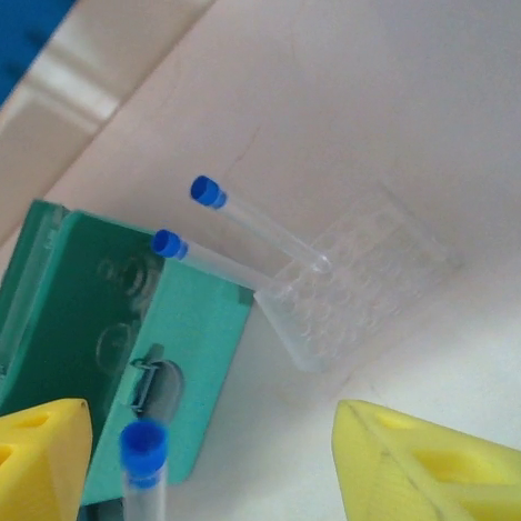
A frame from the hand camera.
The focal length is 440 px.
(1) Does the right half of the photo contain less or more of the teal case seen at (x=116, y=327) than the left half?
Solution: less
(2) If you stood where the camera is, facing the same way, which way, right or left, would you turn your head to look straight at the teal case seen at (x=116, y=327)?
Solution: left
